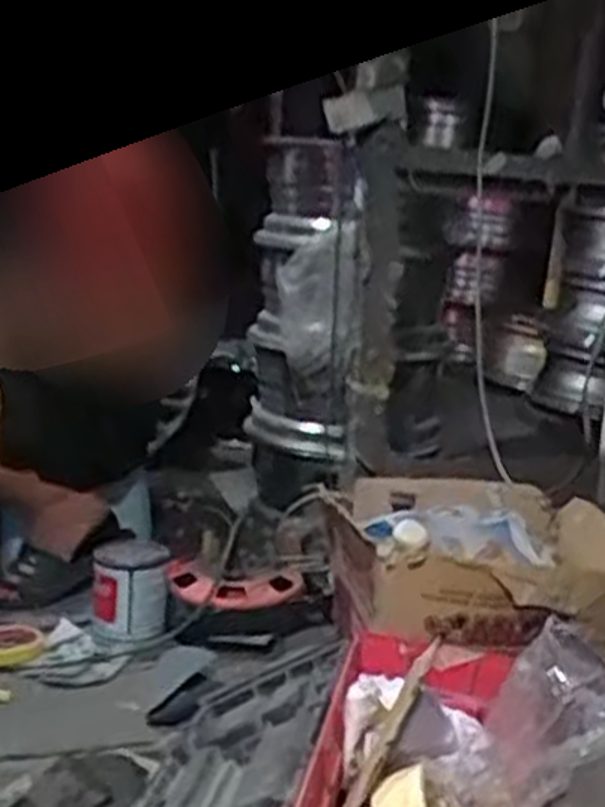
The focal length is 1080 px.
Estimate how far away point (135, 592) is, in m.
1.516
